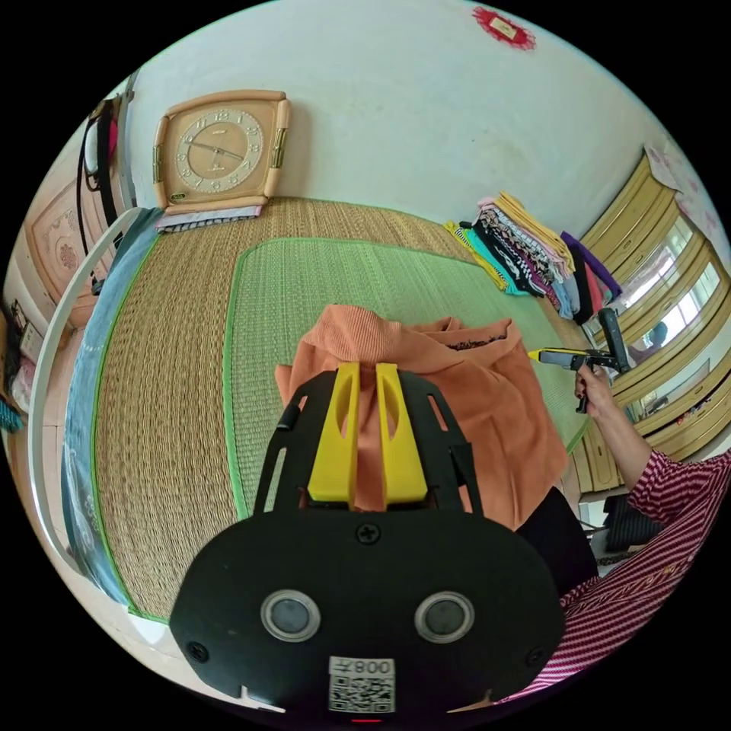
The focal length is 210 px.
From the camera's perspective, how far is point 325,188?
2.177 feet

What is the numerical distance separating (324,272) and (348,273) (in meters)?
0.067

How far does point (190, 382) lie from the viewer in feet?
0.978

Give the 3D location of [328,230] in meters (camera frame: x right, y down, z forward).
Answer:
(-0.136, -0.463, 0.608)

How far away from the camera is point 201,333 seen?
1.118ft

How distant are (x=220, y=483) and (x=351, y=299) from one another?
462mm

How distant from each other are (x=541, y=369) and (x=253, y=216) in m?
1.177

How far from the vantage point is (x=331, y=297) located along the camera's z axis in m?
0.482

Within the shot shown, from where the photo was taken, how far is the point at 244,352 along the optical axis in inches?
13.95

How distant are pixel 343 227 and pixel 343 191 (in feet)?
0.830

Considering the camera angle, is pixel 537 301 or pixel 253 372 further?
pixel 537 301

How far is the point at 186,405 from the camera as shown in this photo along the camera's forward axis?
0.279 meters

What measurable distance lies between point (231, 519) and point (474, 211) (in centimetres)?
150.9

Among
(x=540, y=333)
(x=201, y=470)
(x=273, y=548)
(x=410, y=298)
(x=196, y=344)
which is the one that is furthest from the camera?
(x=540, y=333)

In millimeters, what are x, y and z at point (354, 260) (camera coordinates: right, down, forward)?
(-45, -322, 573)

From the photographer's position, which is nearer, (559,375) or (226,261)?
(226,261)

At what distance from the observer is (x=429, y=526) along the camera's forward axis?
48 millimetres

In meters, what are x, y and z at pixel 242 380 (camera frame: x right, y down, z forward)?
(-0.221, 0.017, 0.331)

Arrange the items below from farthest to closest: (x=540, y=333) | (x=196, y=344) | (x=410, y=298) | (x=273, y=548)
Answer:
(x=540, y=333), (x=410, y=298), (x=196, y=344), (x=273, y=548)

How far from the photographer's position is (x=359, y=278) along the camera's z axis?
1.780 ft

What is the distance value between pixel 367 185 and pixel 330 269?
55.0cm

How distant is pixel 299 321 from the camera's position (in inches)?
16.67

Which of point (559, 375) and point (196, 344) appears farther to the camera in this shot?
point (559, 375)
